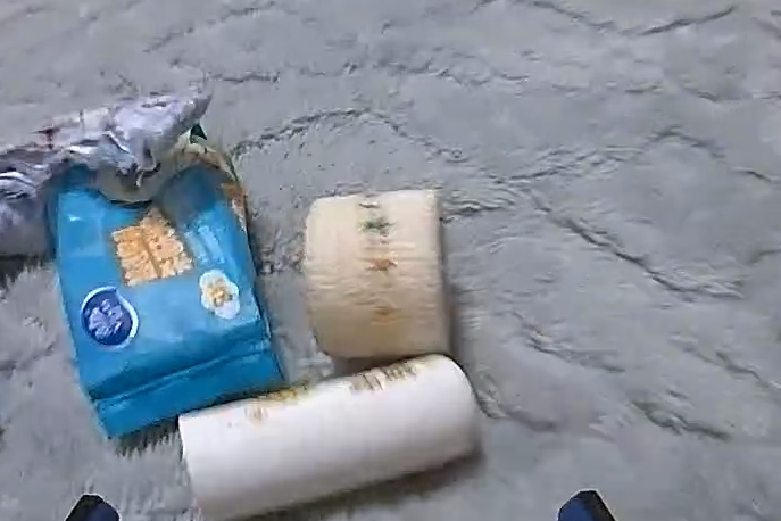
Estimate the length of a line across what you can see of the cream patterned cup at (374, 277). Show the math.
Physical size ~ 2.6 cm
Opposite edges: (304, 285), (444, 271)
Size in pixels = sqrt((444 - 304)**2 + (285 - 271)**2) = 141 px
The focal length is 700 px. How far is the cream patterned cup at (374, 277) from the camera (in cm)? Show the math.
Distance from the camera = focal length * physical size / size in pixels = 700 * 2.6 / 141 = 12.9 cm
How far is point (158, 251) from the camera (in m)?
0.152
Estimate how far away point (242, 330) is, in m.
0.138
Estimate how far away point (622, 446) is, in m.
0.126
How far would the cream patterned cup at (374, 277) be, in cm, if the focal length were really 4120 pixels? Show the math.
Distance from the camera = focal length * physical size / size in pixels = 4120 * 2.6 / 141 = 76.0 cm
